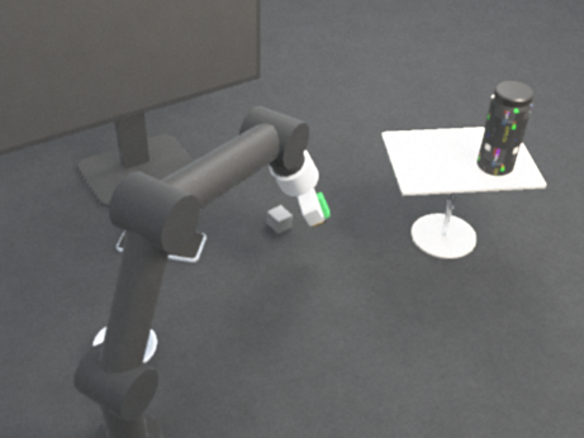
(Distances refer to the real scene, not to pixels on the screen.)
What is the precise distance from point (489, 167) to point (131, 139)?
2.283 ft

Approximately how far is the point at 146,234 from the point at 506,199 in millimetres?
891

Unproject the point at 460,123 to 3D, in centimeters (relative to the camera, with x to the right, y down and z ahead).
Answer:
(37.3, -21.2, 175.5)

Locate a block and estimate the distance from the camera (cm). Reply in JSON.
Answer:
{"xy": [279, 219], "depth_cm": 144.3}

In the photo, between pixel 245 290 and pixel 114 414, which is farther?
pixel 245 290

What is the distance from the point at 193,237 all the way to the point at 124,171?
0.818ft

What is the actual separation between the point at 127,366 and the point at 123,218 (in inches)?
7.62

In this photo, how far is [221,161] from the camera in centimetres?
101.5

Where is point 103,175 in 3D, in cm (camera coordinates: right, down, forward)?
(-38.4, -8.9, 156.3)

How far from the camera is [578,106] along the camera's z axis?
1817 mm

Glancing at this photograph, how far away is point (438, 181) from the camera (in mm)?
1293

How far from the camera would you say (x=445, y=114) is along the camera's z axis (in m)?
1.780

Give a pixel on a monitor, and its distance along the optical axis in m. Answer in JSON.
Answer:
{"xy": [101, 41], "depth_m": 1.373}

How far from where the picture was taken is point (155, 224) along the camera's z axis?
2.882 feet

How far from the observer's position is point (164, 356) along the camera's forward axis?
4.036 feet

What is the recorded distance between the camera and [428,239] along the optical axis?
4.750 ft

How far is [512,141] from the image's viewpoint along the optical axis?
1254 mm

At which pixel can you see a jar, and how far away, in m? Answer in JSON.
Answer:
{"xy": [504, 128], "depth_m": 1.239}
